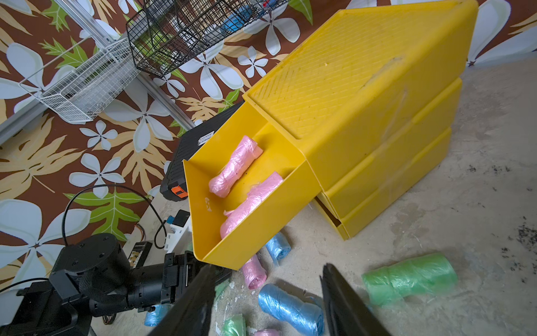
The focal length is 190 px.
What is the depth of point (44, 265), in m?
0.545
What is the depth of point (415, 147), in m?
0.249
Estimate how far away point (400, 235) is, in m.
0.289
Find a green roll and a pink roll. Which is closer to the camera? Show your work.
Green roll: at (426, 274), depth ≈ 22.6 cm
Pink roll: at (247, 152), depth ≈ 29.6 cm
Depths: 22.6 < 29.6
Closer to the camera: green roll
